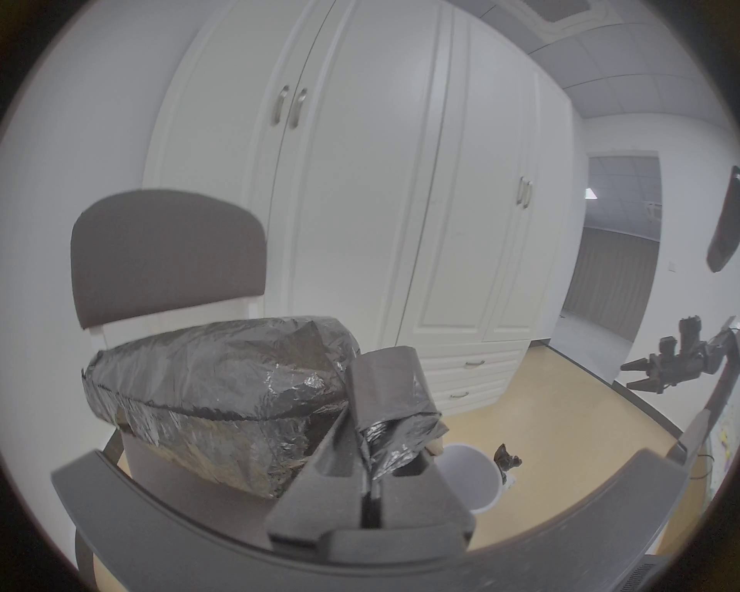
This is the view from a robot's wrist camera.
range delta the point at (x=432, y=231) minus the point at (x=367, y=140) = 12.0 cm
camera-to-point at (x=211, y=281) distance = 31.5 cm
nearer to lens (the point at (x=459, y=179) / the point at (x=462, y=251)) = the point at (x=459, y=179)
true distance the point at (x=432, y=231) to the point at (x=367, y=140) = 29.8 cm
true distance the point at (x=459, y=179) to the point at (x=470, y=304) = 41.4 cm
